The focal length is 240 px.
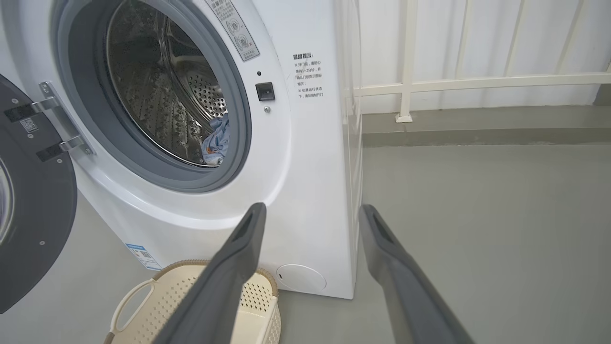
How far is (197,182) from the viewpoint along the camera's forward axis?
0.423 meters

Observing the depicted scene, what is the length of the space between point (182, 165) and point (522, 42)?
1.223m

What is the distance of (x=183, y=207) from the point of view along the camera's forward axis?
47.3 cm

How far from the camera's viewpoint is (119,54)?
0.434m

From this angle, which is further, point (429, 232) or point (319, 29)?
point (429, 232)

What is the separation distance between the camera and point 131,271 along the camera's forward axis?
0.685 meters

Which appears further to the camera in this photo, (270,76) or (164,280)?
(164,280)

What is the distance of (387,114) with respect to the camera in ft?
3.682

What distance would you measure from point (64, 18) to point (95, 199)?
36.9cm

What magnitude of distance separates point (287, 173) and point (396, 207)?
1.650 ft

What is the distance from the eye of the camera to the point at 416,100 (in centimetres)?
108.5

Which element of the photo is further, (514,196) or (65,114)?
(514,196)

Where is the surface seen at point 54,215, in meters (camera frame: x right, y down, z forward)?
(-0.455, 0.076, 0.399)

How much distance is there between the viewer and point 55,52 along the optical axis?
33.3 centimetres

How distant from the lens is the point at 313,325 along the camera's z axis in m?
0.481

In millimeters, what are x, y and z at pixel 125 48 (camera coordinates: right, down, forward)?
(-358, -248, 445)

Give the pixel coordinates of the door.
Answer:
(43, 215)

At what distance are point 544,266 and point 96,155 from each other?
0.977 metres
